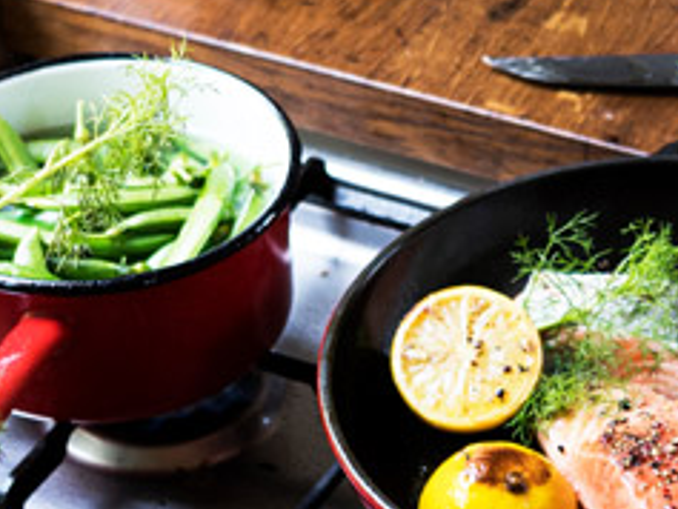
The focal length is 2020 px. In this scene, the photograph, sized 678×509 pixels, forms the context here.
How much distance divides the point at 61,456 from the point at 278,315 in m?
0.13

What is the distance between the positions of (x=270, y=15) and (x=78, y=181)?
30 centimetres

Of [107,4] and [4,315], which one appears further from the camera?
[107,4]

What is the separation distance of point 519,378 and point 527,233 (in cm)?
13

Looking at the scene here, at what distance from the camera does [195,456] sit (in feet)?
3.53

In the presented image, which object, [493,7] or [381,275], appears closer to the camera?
[381,275]

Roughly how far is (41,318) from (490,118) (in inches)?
13.5

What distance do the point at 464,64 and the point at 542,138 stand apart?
9 centimetres

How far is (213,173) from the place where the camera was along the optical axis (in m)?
1.07

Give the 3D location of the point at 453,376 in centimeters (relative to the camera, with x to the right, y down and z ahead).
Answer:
(6, 6, 100)

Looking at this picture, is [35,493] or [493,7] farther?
[493,7]

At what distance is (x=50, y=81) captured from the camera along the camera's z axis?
113 cm

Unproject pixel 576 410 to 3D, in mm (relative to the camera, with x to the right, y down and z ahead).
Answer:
(116, 77, 990)

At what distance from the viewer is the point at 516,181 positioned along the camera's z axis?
3.58 ft

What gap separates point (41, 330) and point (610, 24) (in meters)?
0.48

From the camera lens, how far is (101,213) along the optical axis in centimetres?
105

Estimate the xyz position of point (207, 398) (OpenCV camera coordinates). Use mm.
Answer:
(-69, 76, 1074)

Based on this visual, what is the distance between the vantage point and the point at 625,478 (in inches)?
37.1

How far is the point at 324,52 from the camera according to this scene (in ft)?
4.13

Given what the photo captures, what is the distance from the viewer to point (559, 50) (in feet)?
4.13

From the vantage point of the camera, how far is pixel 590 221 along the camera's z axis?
110 cm
